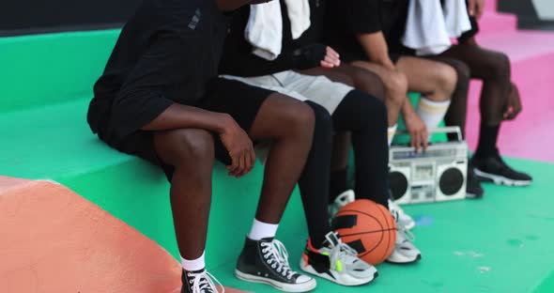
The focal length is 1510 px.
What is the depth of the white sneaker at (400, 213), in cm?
546.9
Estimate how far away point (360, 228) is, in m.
4.67
